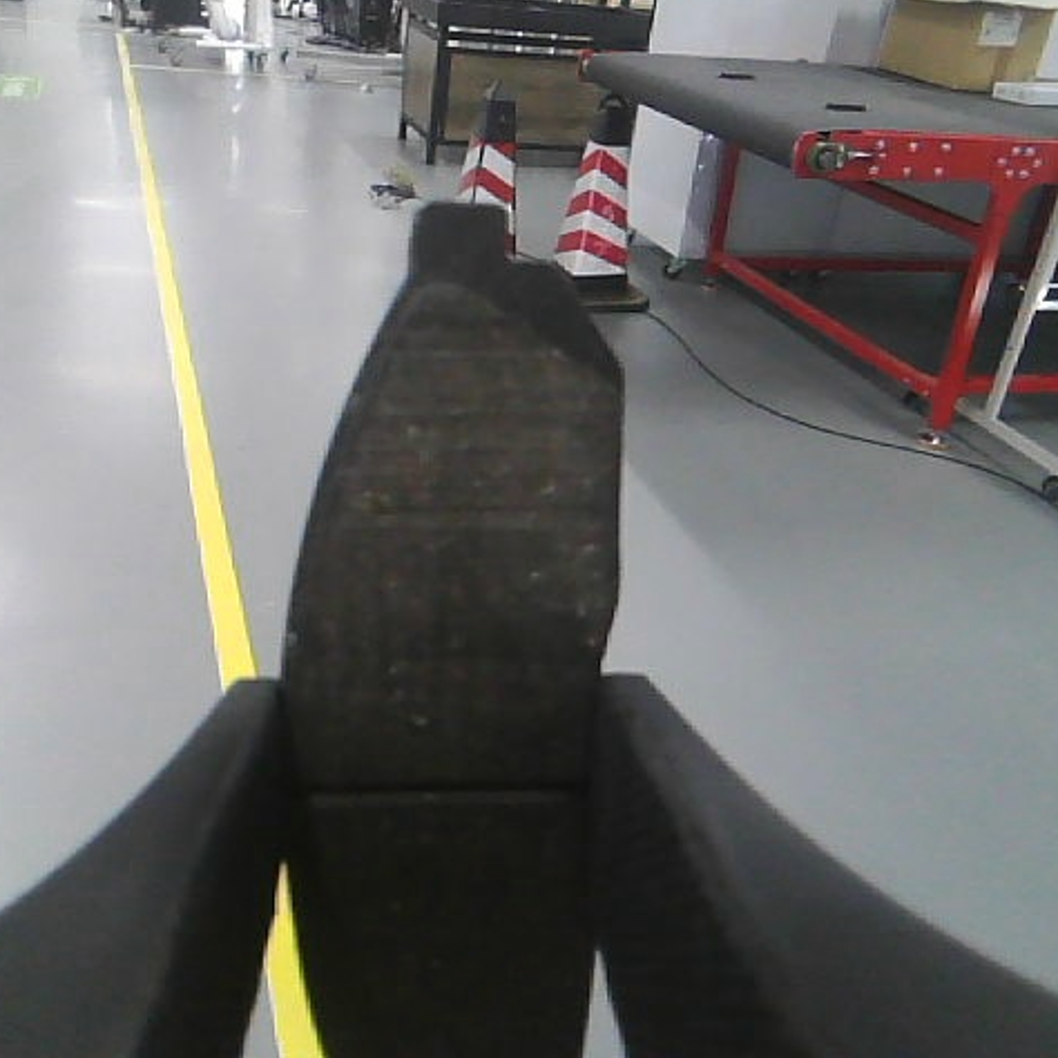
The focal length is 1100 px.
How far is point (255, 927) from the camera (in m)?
0.11
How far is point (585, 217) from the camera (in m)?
3.57
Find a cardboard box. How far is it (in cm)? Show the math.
Pixel: (951, 43)
Edges: (885, 36), (1041, 53)
Span in pixels = √((1041 - 885)² + (53 - 36)²) = 157 px
Physical span ≈ 50.8 cm
Distance = focal length × physical span / span in pixels = 1100 × 50.8 / 157 = 355.9 cm
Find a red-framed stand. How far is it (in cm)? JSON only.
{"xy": [858, 164], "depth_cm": 239.6}
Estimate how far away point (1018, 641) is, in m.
2.08
